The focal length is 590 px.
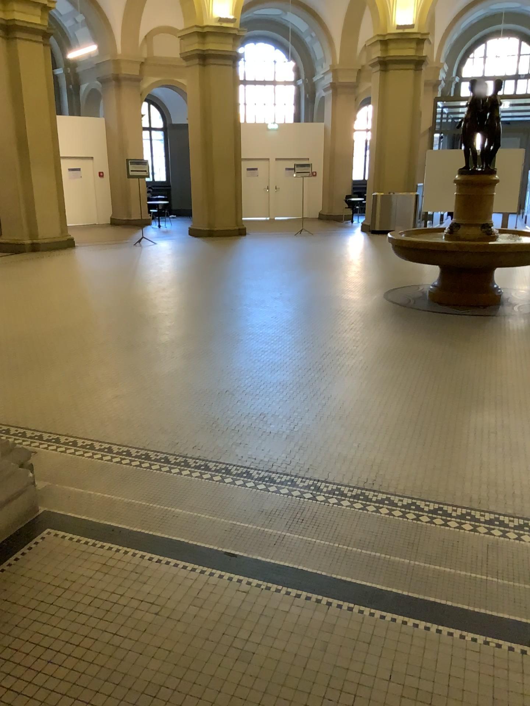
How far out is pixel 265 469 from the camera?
318 cm

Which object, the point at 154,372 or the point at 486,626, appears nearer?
the point at 486,626

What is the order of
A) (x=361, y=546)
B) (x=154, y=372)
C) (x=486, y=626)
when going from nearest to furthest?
(x=486, y=626)
(x=361, y=546)
(x=154, y=372)

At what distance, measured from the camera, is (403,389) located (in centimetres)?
430

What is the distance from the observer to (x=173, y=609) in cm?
214

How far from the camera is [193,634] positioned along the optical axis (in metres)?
2.03

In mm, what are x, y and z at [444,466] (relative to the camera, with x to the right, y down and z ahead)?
(983, 658, 3193)

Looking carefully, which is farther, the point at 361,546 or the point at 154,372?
the point at 154,372

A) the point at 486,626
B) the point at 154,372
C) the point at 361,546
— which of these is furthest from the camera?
the point at 154,372

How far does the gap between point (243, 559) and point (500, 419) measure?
83.8 inches

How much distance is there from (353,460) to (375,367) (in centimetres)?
161

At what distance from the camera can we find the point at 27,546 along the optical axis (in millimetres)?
2520

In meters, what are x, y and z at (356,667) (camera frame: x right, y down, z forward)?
(0.30, 1.04, 1.90)

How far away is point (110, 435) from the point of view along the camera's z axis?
11.7 ft

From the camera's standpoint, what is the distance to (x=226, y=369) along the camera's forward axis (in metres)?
4.68

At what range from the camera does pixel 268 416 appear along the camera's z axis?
3.83m

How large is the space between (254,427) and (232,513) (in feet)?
3.13

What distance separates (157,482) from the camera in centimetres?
305

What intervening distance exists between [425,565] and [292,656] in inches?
28.3

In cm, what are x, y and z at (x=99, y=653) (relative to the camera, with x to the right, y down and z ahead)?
(-55, 103, 195)

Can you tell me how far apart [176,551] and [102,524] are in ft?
1.39

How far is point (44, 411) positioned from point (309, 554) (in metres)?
2.28
